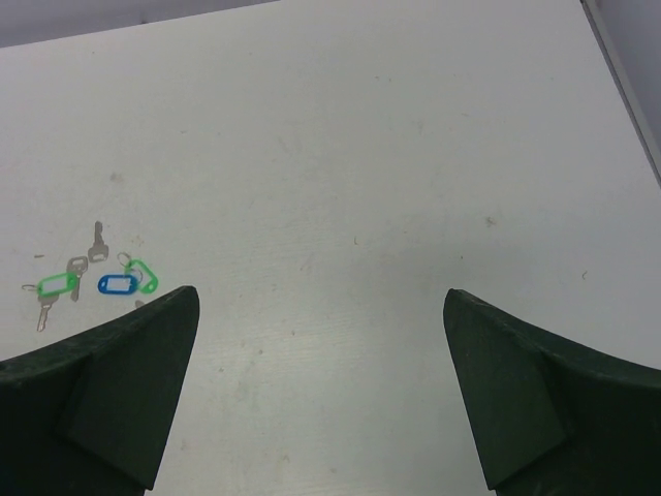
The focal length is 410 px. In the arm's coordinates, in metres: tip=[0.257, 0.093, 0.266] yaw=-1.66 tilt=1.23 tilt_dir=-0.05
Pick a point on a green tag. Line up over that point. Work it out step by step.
Green tag: pixel (63, 283)
Spot straight below the gripper: (360, 362)
Error right in the image ≈ -0.337 m
Error up in the image ≈ 0.090 m
Image right, in the arm's axes = (cos(yaw), sin(yaw)) = (cos(-1.66), sin(-1.66)) = (-0.089, -0.996)
Image up, in the arm's axes = (-sin(yaw), cos(yaw)) = (0.996, -0.089)
Move = error right × image right + error up × image up = -0.337 × (-0.089, -0.996) + 0.090 × (0.996, -0.089) = (0.120, 0.328) m
Goal = tip + move = (0.257, 0.093) + (0.120, 0.328) = (0.377, 0.421) m
Length of the move = √(0.120² + 0.328²) = 0.349 m
Lined up before moving (within 0.02 m)? 0.349 ≥ 0.02, so no
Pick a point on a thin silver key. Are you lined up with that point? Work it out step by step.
Thin silver key: pixel (97, 253)
Spot straight below the gripper: (360, 362)
Error right in the image ≈ -0.303 m
Error up in the image ≈ 0.125 m
Image right, in the arm's axes = (cos(yaw), sin(yaw)) = (cos(-1.66), sin(-1.66)) = (-0.089, -0.996)
Image up, in the arm's axes = (-sin(yaw), cos(yaw)) = (0.996, -0.089)
Move = error right × image right + error up × image up = -0.303 × (-0.089, -0.996) + 0.125 × (0.996, -0.089) = (0.151, 0.291) m
Goal = tip + move = (0.257, 0.093) + (0.151, 0.291) = (0.408, 0.384) m
Length of the move = √(0.151² + 0.291²) = 0.328 m
Lined up (within 0.02 m)? 0.328 ≥ 0.02, so no
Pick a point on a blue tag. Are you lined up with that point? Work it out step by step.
Blue tag: pixel (114, 283)
Spot straight below the gripper: (360, 362)
Error right in the image ≈ -0.275 m
Error up in the image ≈ 0.088 m
Image right, in the arm's axes = (cos(yaw), sin(yaw)) = (cos(-1.66), sin(-1.66)) = (-0.089, -0.996)
Image up, in the arm's axes = (-sin(yaw), cos(yaw)) = (0.996, -0.089)
Move = error right × image right + error up × image up = -0.275 × (-0.089, -0.996) + 0.088 × (0.996, -0.089) = (0.112, 0.266) m
Goal = tip + move = (0.257, 0.093) + (0.112, 0.266) = (0.369, 0.359) m
Length of the move = √(0.112² + 0.266²) = 0.289 m
Lined up (within 0.02 m)? 0.289 ≥ 0.02, so no
